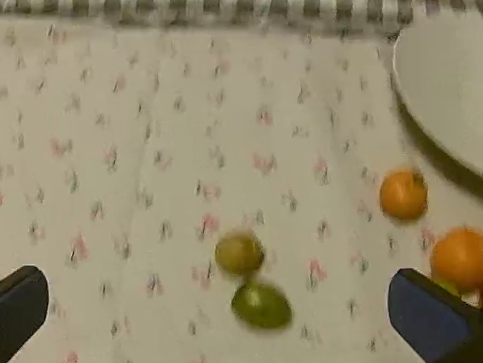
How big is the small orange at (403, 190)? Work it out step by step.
Actual span ≈ 3.6 cm
Edge pixels: (403, 168), (403, 221)
Span in the image = 221 − 168 = 53 px
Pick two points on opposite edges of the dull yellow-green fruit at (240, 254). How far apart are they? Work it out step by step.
Actual span ≈ 3.0 cm
Edge pixels: (214, 254), (263, 254)
Span in the image = 263 − 214 = 49 px
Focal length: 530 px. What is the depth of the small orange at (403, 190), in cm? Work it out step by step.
Distance = focal length × actual span ÷ span in the image = 530 × 3.6 ÷ 53 = 36.0 cm
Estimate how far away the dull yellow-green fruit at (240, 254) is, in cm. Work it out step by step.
Distance = focal length × actual span ÷ span in the image = 530 × 3.0 ÷ 49 = 32.4 cm
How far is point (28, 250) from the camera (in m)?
0.323
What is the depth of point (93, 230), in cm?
33.7
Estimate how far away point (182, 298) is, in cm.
30.9
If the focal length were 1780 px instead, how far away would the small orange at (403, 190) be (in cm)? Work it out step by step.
Distance = focal length × actual span ÷ span in the image = 1780 × 3.6 ÷ 53 = 120.9 cm
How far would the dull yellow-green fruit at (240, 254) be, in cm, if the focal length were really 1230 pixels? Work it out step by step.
Distance = focal length × actual span ÷ span in the image = 1230 × 3.0 ÷ 49 = 75.3 cm
